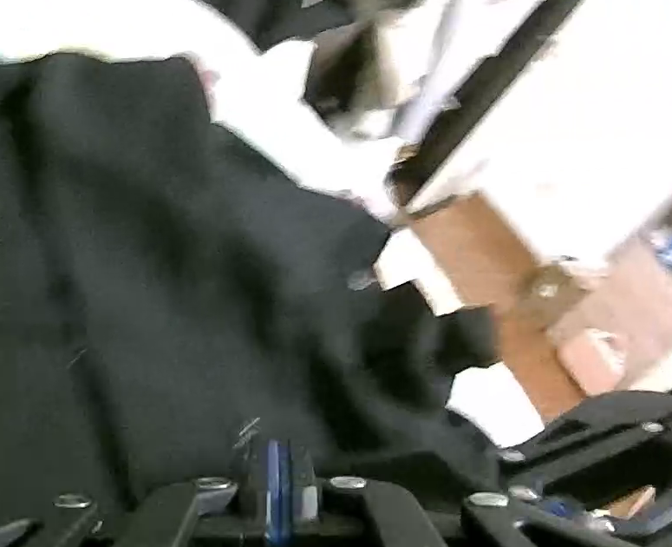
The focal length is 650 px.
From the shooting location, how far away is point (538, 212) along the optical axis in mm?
2855

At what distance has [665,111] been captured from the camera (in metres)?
2.438

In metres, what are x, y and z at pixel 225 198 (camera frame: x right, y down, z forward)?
(-0.081, -0.056, 0.472)

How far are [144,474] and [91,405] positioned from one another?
0.143 ft

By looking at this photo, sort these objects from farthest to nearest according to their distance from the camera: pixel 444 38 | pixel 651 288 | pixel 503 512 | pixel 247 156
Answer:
pixel 651 288 > pixel 444 38 > pixel 247 156 > pixel 503 512

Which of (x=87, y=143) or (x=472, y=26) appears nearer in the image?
(x=87, y=143)

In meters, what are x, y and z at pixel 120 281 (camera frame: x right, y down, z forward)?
(-0.126, 0.004, 0.366)

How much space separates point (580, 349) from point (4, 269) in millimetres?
2441

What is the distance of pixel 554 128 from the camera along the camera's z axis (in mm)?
2788

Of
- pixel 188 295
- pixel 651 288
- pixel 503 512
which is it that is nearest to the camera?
pixel 503 512

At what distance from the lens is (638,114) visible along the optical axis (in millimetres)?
2525

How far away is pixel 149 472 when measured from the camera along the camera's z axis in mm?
298

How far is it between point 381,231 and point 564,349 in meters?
2.114

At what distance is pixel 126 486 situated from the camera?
286 mm

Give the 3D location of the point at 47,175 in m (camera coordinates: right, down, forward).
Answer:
(-0.183, -0.065, 0.381)

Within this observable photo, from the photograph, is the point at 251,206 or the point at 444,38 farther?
the point at 444,38

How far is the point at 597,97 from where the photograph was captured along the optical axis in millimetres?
2636

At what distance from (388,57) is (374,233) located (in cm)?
106.3

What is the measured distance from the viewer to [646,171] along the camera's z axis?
2.525 m

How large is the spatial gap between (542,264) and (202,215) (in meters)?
2.548

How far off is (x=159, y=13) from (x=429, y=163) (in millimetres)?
1879

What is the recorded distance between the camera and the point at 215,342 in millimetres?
390

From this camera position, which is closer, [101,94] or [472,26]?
[101,94]
